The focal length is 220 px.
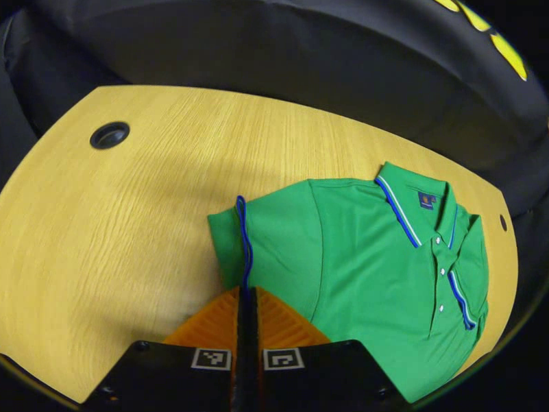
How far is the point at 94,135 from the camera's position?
193 millimetres

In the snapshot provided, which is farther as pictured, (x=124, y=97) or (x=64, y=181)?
(x=124, y=97)

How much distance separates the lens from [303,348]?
67mm

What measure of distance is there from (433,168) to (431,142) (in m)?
0.072

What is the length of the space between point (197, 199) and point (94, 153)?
14.9 cm

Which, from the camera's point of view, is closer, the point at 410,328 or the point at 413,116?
the point at 410,328

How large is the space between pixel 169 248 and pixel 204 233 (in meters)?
0.032

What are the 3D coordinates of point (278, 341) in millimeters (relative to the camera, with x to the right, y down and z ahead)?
(4, 69, 81)

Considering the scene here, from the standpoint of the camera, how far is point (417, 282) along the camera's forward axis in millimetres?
178

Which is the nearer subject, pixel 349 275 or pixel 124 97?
pixel 349 275

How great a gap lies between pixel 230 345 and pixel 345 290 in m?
0.116

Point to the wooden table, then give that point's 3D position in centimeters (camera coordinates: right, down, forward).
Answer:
[103, 225], at (-14.7, 2.0, 14.7)

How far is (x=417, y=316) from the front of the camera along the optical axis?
15.8 centimetres

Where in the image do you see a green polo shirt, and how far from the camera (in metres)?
(377, 273), 0.176 metres

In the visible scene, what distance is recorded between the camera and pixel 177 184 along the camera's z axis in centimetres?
18.6

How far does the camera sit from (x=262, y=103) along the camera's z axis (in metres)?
0.282

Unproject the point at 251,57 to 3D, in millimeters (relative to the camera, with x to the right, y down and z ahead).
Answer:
(-25, -224, 228)

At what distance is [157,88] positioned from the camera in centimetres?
26.5

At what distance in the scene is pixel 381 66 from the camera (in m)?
0.218
